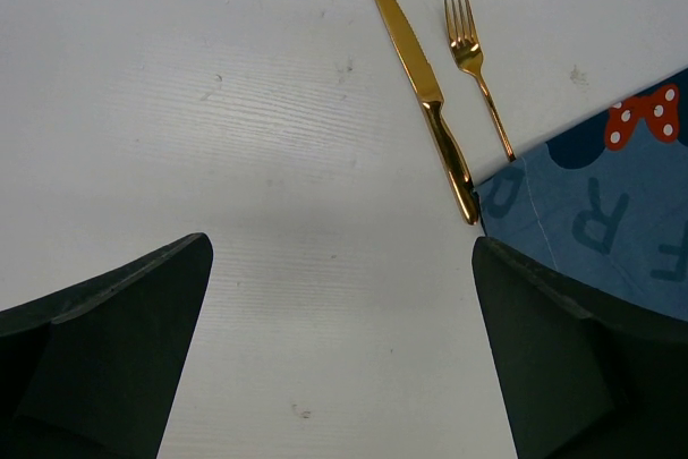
Question: Pulling the smaller gold fork at (476, 68) toward the side edge of the photo it's closest to: right or left?
Answer: right

Question: From the camera's perspective, if the gripper moves sideways to knock the smaller gold fork at (476, 68) aside, is the gripper side farthest from the smaller gold fork at (476, 68) its left or right?
Answer: left

